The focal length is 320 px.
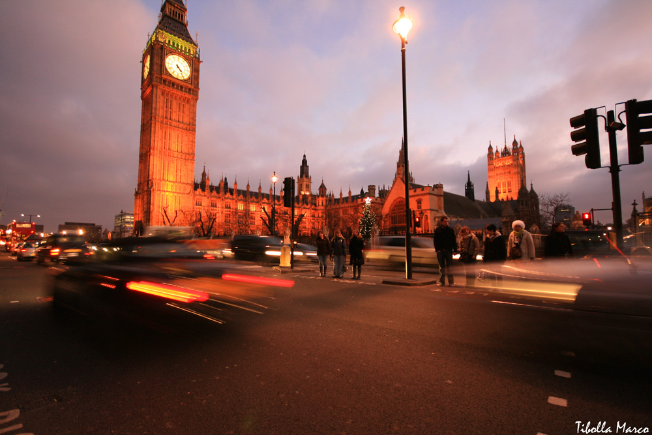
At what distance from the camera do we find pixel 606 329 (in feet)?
14.8

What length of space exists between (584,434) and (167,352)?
3.81 m

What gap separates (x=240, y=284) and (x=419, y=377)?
712cm

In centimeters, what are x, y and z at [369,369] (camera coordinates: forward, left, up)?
(313, -42, -149)

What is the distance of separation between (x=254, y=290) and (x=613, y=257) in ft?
27.0

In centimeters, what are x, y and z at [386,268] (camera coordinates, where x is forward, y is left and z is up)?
(1591, -301, -253)

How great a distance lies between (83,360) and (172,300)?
3.54 metres

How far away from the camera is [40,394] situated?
8.59 ft

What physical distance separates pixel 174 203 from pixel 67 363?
81307 millimetres

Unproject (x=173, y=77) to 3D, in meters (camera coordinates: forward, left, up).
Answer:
(79.94, 38.11, 35.09)

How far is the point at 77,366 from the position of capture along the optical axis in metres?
3.22

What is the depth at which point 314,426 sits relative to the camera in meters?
2.13

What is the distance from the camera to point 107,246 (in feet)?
23.9

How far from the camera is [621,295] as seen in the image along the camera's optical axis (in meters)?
6.29

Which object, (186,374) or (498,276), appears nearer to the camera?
(186,374)

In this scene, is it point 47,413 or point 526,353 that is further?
point 526,353

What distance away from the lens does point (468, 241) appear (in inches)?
371

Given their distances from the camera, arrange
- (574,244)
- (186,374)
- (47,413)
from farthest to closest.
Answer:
(574,244)
(186,374)
(47,413)

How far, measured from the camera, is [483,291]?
8102mm

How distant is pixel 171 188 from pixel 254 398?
8424 cm

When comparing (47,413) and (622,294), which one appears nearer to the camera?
(47,413)

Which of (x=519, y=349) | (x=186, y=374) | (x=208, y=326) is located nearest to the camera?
(x=186, y=374)

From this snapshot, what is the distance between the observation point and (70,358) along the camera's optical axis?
3.48 m
